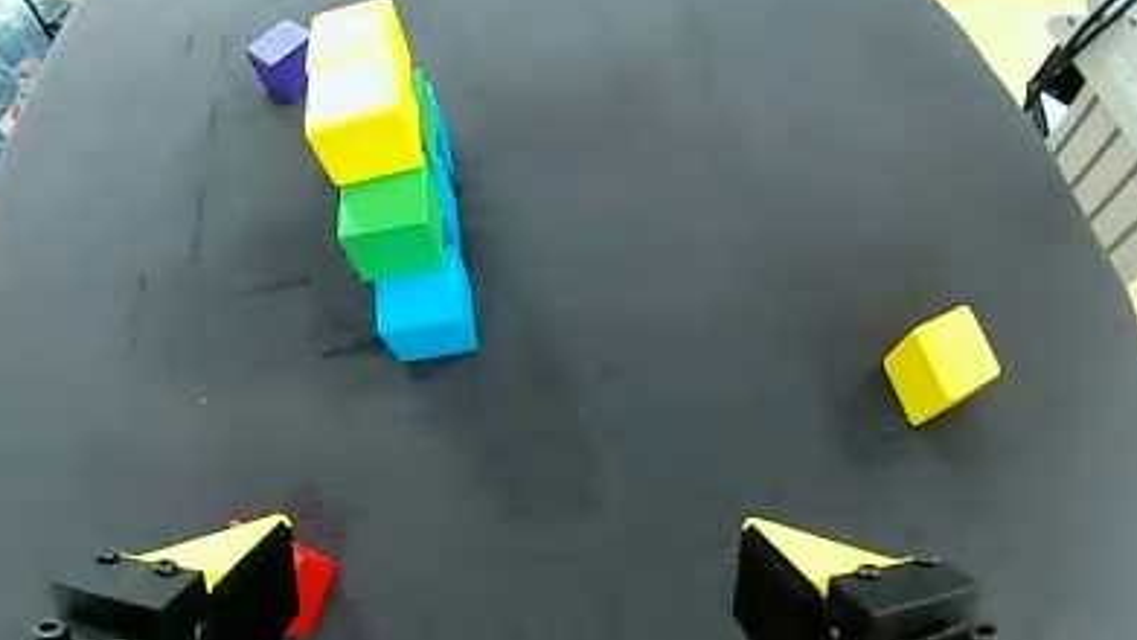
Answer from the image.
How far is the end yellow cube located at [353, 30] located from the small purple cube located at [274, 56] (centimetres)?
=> 12.0 cm
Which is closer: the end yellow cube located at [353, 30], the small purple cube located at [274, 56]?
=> The end yellow cube
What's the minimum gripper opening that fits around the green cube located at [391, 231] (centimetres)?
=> 3.2 cm
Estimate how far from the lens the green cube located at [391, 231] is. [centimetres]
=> 18.9 cm
